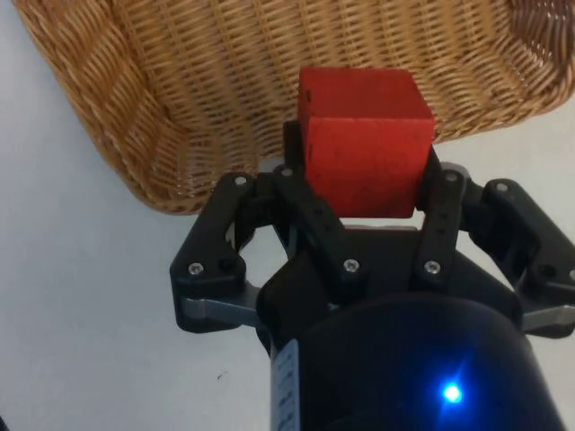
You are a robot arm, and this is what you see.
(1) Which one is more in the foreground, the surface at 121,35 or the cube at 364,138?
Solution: That's the cube at 364,138.
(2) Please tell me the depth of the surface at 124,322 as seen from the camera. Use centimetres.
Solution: About 50.2cm.
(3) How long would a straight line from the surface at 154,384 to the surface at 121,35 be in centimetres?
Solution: Straight line: 35.5cm.
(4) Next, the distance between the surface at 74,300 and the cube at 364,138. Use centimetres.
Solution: The distance is about 37.6cm.
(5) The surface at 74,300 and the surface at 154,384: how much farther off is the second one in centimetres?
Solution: Close to 7.3cm.
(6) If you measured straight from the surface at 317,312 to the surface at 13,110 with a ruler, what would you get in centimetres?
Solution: ~32.8cm
